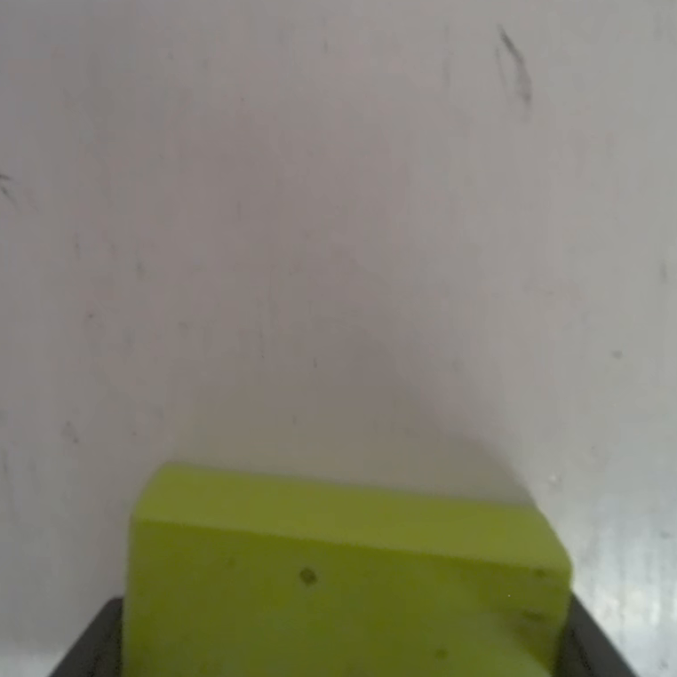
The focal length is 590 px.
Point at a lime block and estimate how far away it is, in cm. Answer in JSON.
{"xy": [343, 612], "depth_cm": 7.6}
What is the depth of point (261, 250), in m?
0.087
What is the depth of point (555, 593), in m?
0.075
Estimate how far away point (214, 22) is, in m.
0.083
